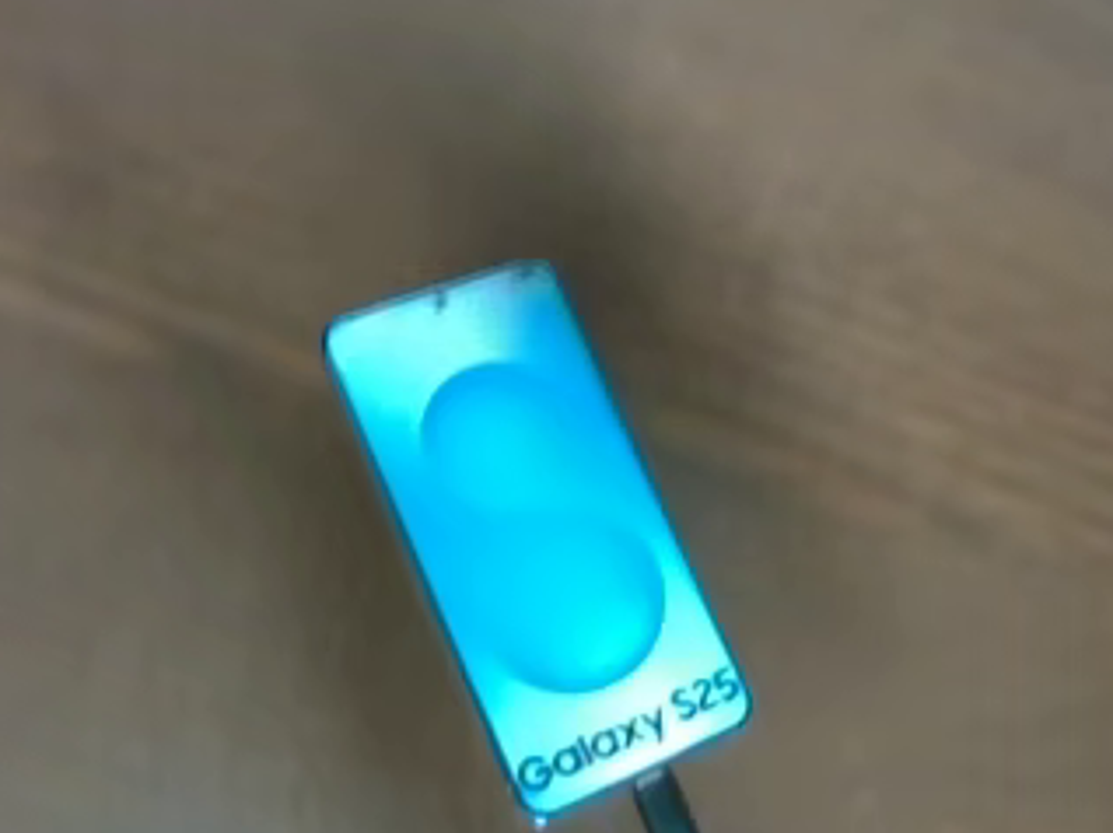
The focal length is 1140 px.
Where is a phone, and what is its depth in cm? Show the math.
Position in the image: (551, 558)
Edge pixels: (426, 290), (645, 771)
Apparent span = √((645 - 426)² + (771 - 290)²) = 529 px
True span ≈ 14.5 cm
Depth = focal length · true span / apparent span = 1140 · 14.5 / 529 = 31.2 cm
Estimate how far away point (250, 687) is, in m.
0.285
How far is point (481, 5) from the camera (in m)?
0.351
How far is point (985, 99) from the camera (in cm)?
40.1
